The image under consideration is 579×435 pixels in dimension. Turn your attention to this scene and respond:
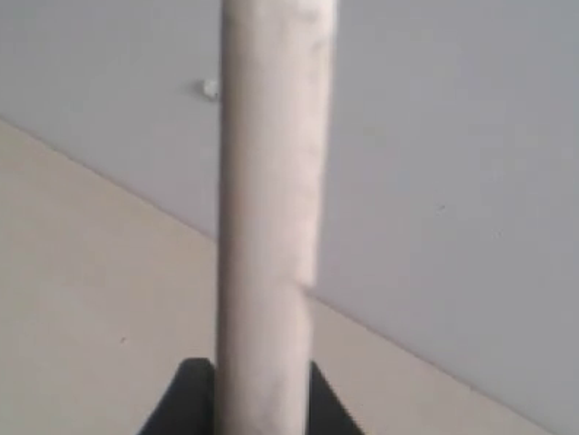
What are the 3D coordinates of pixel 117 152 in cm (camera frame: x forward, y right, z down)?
(58.0, -14.1, -5.3)

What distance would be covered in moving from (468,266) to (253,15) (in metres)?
0.405

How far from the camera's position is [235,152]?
7.4 cm

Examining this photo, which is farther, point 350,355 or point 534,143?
point 350,355

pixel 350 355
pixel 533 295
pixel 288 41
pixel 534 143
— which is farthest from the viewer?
pixel 350 355

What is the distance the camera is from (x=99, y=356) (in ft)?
1.540

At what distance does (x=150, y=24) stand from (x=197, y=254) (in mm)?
178

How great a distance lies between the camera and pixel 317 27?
0.071 m

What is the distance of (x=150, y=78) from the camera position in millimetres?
517

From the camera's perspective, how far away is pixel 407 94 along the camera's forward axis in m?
0.413

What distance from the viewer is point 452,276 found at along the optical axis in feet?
1.528

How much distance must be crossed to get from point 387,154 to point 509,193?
7.4 cm

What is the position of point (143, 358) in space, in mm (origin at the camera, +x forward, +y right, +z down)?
(475, -97, 94)

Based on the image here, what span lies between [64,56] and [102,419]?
282mm

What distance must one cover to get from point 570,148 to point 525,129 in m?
0.024

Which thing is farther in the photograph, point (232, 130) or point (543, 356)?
point (543, 356)

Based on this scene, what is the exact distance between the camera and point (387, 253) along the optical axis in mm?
484

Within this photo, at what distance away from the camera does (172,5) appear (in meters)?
0.472

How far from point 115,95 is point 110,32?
0.051 metres

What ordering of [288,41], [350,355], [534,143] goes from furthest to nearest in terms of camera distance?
[350,355] → [534,143] → [288,41]

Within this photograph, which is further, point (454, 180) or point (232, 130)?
point (454, 180)

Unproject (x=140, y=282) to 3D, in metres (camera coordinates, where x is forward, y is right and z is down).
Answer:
(0.526, -0.110, 0.048)

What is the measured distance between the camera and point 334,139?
17.96 inches
